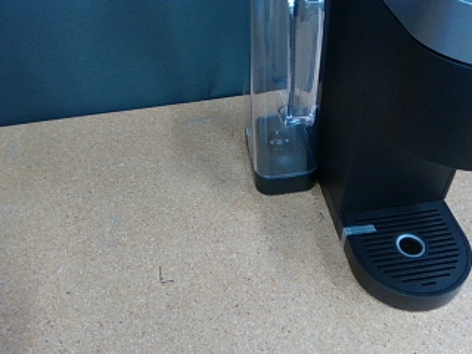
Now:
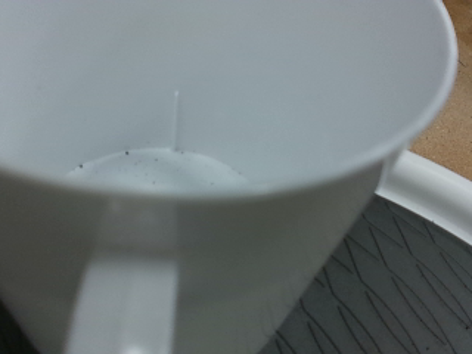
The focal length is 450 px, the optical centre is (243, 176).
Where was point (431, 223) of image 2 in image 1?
out of view
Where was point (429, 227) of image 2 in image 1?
out of view
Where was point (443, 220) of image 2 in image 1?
out of view
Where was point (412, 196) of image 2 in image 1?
out of view
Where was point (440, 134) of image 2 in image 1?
out of view
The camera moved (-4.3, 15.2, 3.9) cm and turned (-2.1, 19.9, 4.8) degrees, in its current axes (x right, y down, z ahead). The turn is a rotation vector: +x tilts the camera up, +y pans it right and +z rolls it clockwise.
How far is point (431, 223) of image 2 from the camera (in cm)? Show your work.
Match in image 1: out of view, so can't triangulate
Depth by eye: about 14.4 cm
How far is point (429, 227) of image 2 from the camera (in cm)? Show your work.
Match in image 1: out of view, so can't triangulate
Depth by eye: about 14.3 cm
